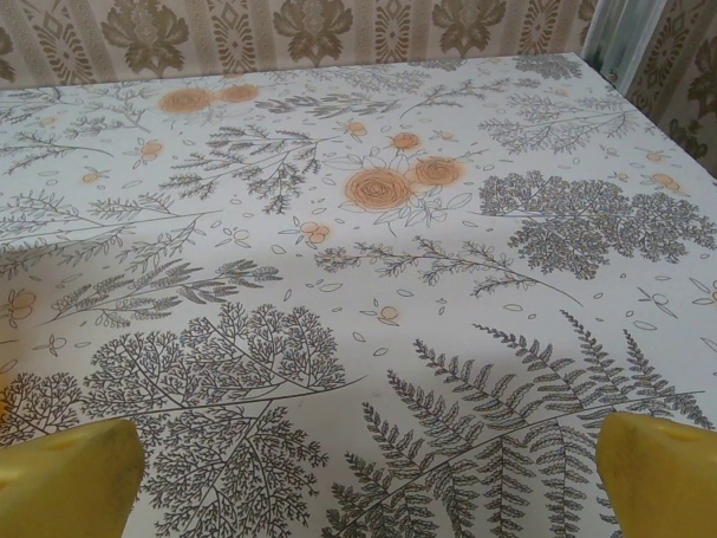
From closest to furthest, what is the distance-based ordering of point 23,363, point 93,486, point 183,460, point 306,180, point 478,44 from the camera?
point 93,486 → point 183,460 → point 23,363 → point 306,180 → point 478,44

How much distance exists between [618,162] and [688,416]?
0.178 meters

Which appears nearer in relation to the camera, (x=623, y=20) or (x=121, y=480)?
(x=121, y=480)

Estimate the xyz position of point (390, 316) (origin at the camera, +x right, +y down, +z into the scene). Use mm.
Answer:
(15, 22, 215)

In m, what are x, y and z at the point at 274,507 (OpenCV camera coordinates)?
(-0.029, 0.082, 0.160)

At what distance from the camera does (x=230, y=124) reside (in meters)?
0.329

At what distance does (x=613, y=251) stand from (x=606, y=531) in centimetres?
14.2

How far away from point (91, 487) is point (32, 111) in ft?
1.196

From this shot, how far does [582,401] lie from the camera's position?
185 mm

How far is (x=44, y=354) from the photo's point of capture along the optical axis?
0.202 m

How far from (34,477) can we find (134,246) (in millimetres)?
196

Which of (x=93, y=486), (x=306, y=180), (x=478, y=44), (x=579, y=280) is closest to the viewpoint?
(x=93, y=486)

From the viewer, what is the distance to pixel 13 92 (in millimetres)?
363

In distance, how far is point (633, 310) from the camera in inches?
8.50

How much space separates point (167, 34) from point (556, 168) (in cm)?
33.5

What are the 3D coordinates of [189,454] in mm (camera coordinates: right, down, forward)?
(-63, 69, 172)

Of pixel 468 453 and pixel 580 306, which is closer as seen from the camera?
pixel 468 453

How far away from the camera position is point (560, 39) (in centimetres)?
44.2

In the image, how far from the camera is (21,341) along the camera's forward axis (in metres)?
0.206

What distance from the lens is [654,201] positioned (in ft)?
0.887

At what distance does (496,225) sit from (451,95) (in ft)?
0.496

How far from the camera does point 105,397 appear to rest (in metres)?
0.188

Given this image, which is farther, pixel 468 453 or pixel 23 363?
pixel 23 363
